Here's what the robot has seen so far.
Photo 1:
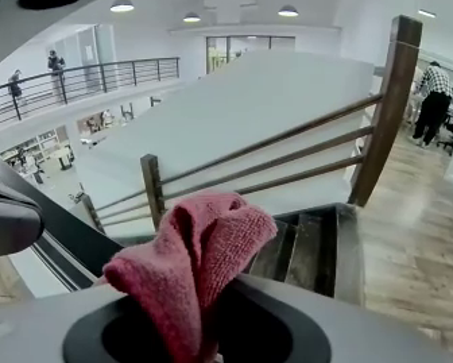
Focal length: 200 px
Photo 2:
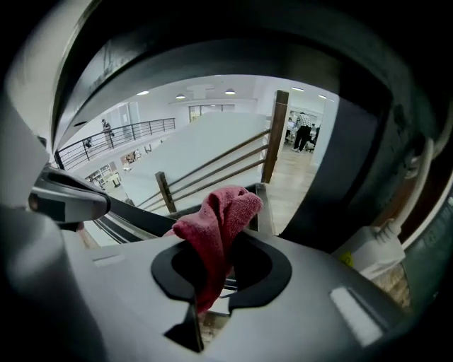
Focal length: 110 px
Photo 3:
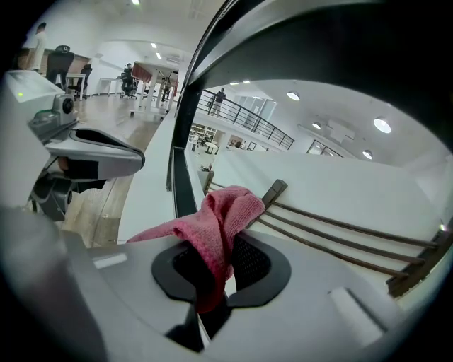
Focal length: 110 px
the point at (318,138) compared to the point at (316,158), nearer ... the point at (316,158)
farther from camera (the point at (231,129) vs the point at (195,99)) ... the point at (231,129)
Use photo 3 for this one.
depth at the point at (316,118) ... 4.18m
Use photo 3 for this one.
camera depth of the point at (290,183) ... 1.29m
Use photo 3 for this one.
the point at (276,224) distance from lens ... 1.36m
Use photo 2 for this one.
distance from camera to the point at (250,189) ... 1.51m
